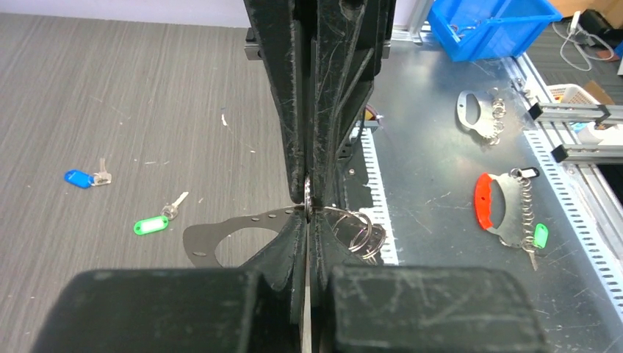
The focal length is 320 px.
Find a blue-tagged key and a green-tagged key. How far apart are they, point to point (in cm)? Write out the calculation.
Blue-tagged key: pixel (81, 179), depth ≈ 49.3 cm
Green-tagged key: pixel (148, 226), depth ≈ 47.0 cm
Difference across the image ≈ 13.6 cm
Depth difference = 49.3 − 47.0 = 2.3 cm
Distance = √(difference across the image² + depth difference²) = √(13.6² + 2.3²) = 13.8 cm
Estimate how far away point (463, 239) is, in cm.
52.0
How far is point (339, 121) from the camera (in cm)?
13.6
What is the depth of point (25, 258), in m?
0.43
